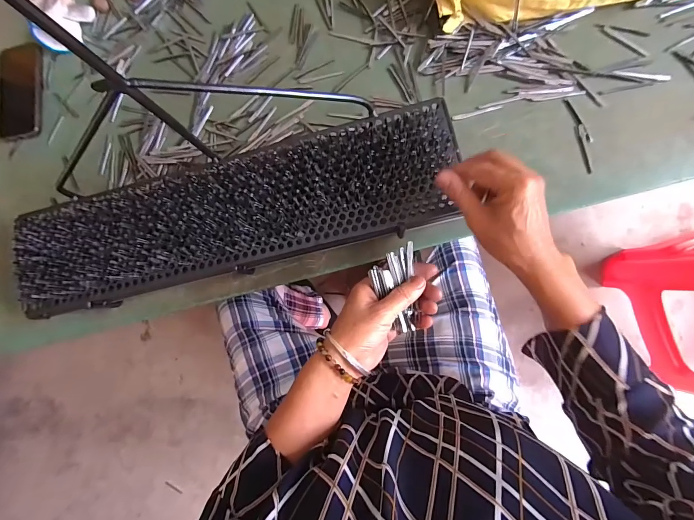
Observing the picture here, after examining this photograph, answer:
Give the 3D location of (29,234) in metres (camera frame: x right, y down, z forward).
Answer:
(-0.427, -0.035, 0.443)

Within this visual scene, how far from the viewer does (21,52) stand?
21.14 inches

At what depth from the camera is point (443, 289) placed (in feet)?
1.709

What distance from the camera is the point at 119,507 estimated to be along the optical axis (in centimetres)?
112.4

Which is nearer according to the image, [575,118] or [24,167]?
[575,118]

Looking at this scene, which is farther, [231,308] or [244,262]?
[231,308]

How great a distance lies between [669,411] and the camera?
0.927 ft

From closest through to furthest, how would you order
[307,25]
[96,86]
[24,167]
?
1. [96,86]
2. [307,25]
3. [24,167]

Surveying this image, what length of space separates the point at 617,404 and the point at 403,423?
18.4 centimetres

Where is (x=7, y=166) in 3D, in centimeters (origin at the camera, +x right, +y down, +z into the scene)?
(-59.1, -16.2, 57.2)

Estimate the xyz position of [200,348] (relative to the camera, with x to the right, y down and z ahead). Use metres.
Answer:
(-0.505, 0.305, 1.141)

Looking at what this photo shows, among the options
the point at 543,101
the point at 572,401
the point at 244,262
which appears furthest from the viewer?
the point at 543,101

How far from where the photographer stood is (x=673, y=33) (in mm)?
456

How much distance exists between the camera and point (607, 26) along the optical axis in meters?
0.464

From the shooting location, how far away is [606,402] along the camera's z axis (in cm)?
29.4

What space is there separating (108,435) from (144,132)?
115.9 cm

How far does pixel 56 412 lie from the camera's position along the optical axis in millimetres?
1163

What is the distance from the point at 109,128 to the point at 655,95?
0.791 metres

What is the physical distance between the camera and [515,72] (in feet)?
1.535

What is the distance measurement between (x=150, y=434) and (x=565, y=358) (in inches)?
51.00

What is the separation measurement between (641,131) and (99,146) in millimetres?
786

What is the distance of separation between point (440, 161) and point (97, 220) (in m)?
0.437

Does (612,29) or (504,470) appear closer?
(504,470)
